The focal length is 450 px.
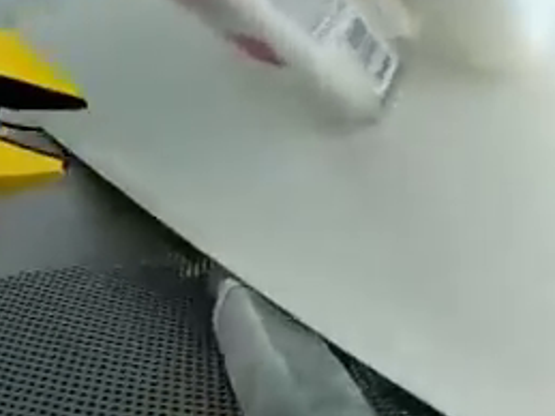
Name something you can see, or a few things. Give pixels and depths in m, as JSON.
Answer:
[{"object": "tube", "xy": [290, 393], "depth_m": 0.117}]

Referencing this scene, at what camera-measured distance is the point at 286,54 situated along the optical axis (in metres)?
0.106

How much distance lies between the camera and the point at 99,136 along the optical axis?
24.9 centimetres

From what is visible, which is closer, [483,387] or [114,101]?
[483,387]

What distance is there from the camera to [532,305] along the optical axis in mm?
102

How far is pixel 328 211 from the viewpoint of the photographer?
0.146m

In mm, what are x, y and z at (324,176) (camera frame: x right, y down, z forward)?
(16, -10, 150)

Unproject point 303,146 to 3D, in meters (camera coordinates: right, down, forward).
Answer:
(0.009, -0.022, 0.158)

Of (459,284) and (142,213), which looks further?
(142,213)

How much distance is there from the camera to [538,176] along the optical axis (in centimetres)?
10.9

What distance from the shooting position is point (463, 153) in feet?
0.406

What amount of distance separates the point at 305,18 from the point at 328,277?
7.9 centimetres

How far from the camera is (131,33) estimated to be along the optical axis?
26.0cm

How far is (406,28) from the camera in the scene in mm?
139

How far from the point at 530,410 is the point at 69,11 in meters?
0.431

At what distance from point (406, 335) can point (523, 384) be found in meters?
0.037

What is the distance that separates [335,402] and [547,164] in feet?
0.290

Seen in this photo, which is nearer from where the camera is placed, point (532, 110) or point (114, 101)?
point (532, 110)
